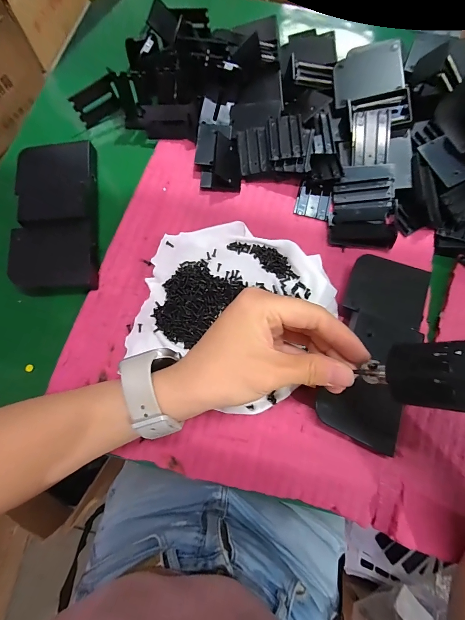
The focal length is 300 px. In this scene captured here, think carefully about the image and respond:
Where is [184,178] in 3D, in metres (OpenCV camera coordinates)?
(-0.052, -0.141, 0.325)

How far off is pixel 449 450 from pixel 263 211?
27.5cm

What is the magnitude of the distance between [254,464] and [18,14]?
1.826 metres

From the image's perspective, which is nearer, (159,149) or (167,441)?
(167,441)

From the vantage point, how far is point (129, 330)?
0.911 feet

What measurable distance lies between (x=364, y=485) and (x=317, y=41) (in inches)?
19.77

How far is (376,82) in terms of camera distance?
1.067 feet

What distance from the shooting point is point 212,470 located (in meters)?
0.248

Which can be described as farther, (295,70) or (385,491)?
(295,70)

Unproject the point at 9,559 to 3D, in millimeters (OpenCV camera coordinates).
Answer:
(-605, 676, 819)

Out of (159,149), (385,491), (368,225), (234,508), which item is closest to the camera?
(385,491)

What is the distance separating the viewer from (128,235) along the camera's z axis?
11.93 inches

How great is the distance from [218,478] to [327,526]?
11.57 inches

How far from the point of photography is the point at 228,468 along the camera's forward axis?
0.812ft

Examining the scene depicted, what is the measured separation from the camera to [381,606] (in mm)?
634

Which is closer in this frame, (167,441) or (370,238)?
(167,441)

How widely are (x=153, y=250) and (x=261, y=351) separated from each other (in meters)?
0.170

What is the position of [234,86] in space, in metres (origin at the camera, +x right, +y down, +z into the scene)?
(0.002, -0.252, 0.340)

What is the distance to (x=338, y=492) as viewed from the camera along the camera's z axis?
24.6 cm

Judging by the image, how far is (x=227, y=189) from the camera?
320mm

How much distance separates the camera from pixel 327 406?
0.853 ft

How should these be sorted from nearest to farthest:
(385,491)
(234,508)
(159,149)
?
(385,491), (159,149), (234,508)

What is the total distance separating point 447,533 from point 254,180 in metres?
0.357
